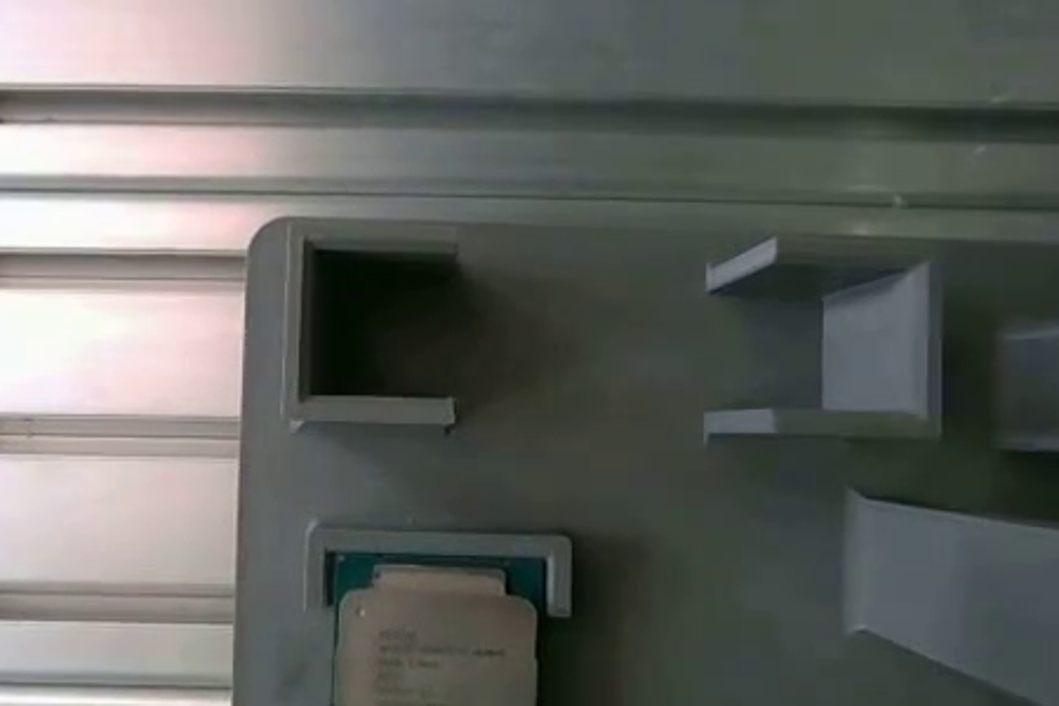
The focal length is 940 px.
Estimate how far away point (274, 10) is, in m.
0.227
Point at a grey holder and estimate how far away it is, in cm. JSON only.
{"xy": [876, 295], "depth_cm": 19.4}
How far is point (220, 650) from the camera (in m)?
0.222
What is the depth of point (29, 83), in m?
0.227
